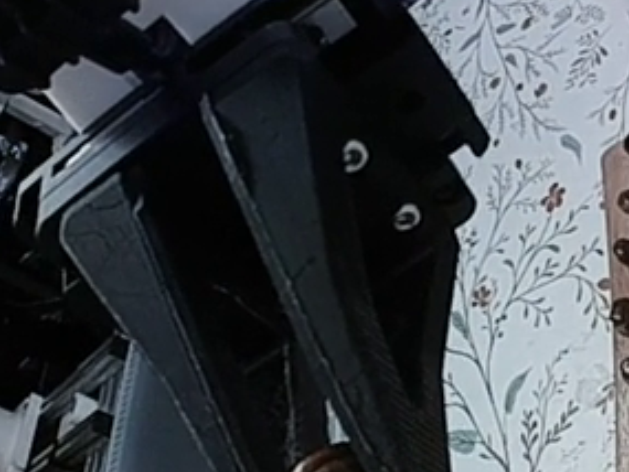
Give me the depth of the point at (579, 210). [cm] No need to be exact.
It's about 43 centimetres away.
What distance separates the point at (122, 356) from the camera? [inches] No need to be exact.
That's 38 inches.
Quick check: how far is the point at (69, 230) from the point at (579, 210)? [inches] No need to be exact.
That's roughly 14 inches.
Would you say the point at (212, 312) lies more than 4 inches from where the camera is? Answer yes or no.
Yes.
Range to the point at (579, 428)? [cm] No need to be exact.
36 centimetres from the camera.
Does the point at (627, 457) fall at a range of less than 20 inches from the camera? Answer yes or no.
Yes.
